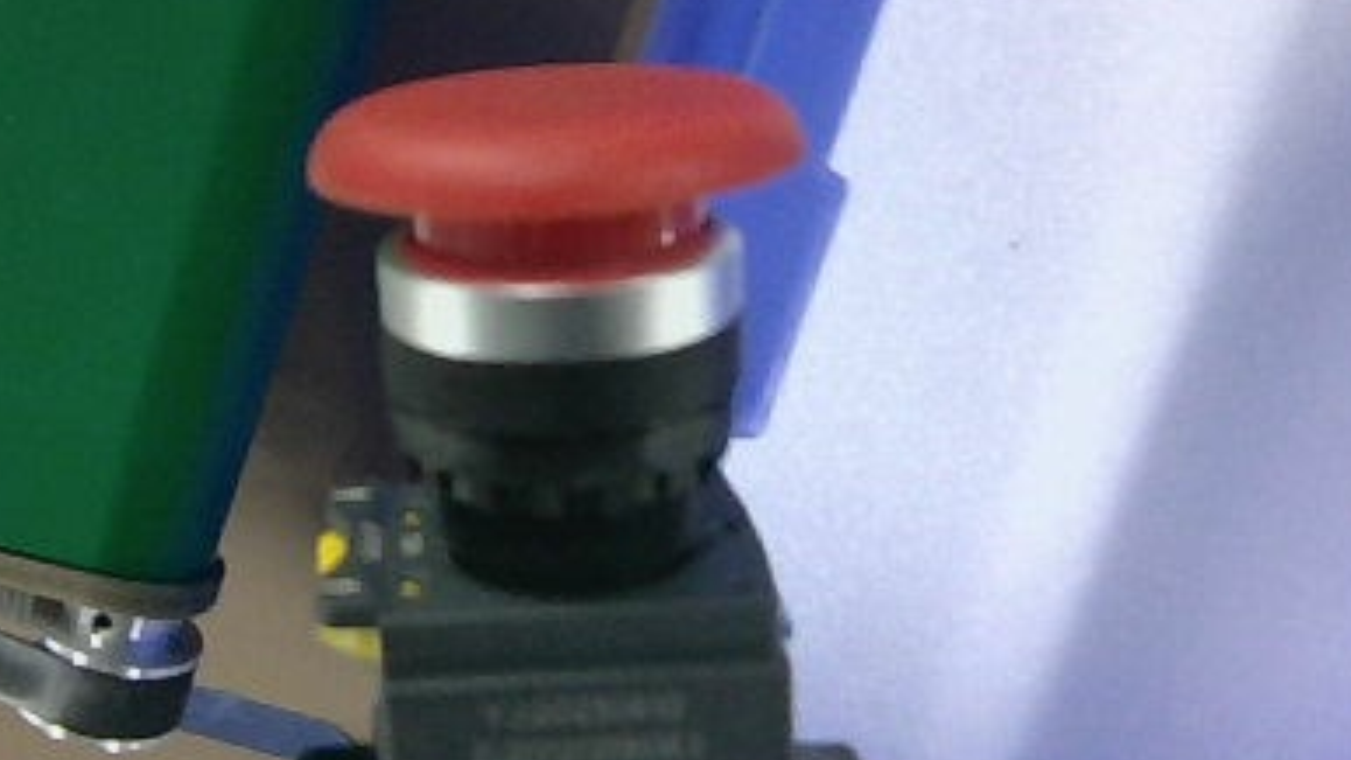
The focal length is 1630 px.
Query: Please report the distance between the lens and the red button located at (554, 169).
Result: about 4.8 inches
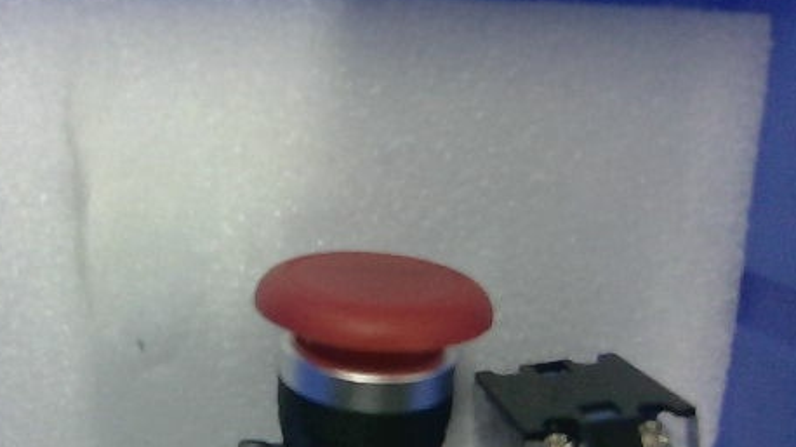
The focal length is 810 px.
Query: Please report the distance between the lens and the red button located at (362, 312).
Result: about 5.1 inches
